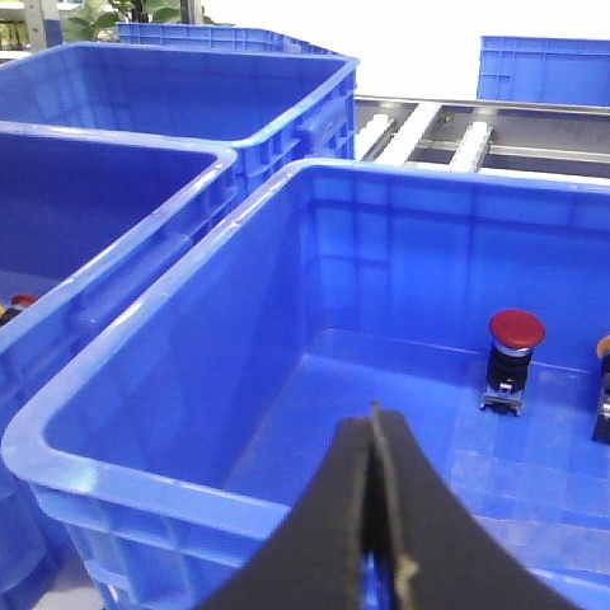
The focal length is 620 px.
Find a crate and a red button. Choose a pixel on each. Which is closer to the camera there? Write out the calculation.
Crate: pixel (550, 70), depth ≈ 119.5 cm
Red button: pixel (517, 329), depth ≈ 42.3 cm
Compare the depths: 42.3 < 119.5
Answer: red button
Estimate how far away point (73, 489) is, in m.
0.218
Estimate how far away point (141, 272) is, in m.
0.378
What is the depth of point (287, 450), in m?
0.433
